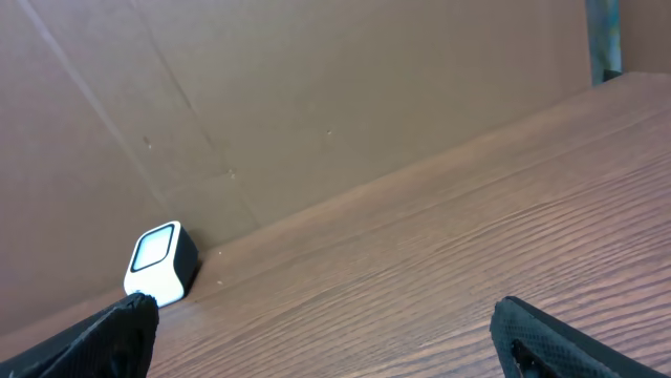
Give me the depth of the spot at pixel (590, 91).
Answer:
23.9in
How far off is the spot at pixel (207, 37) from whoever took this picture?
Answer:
21.1in
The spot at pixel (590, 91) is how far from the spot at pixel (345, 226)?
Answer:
20.0in
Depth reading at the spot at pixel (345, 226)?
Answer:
21.2in
